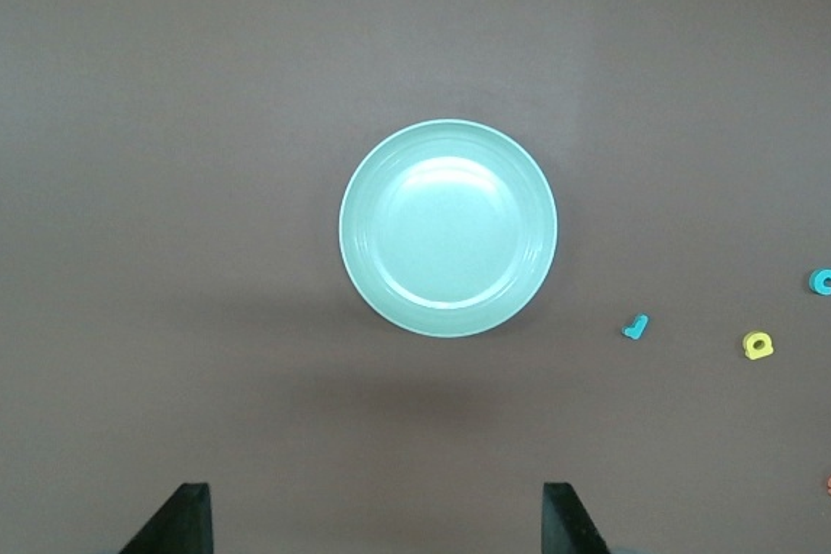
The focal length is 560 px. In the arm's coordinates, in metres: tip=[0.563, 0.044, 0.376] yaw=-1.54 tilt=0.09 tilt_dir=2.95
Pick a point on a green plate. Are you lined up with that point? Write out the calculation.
Green plate: at (448, 216)
Going straight down, the gripper lands at: (410, 277)
Offset right in the picture ≈ 0.037 m
Offset up in the picture ≈ 0.056 m
Picture right, in the arm's axes = (cos(yaw), sin(yaw)) = (cos(-1.54), sin(-1.54)) = (0.031, -1.000)
Picture up, in the arm's axes = (-sin(yaw), cos(yaw)) = (1.000, 0.031)
Move = offset right × picture right + offset up × picture up = 0.037 × (0.031, -1.000) + 0.056 × (1.000, 0.031) = (0.057, -0.035) m
New position = tip + move = (0.563, 0.044) + (0.057, -0.035) = (0.620, 0.009) m
Distance to move = √(0.057² + (-0.035)²) = 0.067 m
Lined up (within 0.02 m)? 0.067 ≥ 0.02, so no
